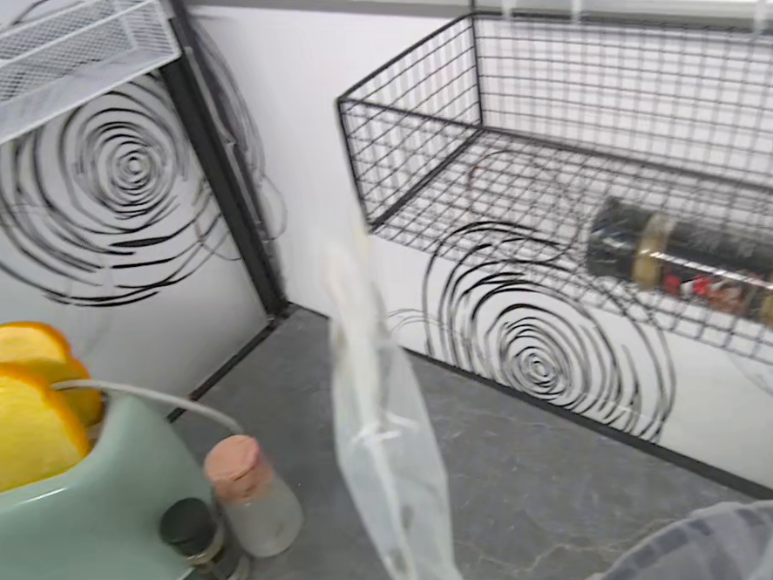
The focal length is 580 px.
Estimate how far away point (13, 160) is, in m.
0.58
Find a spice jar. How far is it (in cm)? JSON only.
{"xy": [262, 508], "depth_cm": 53.7}
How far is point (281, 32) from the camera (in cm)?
60.6
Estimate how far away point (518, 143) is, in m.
0.48
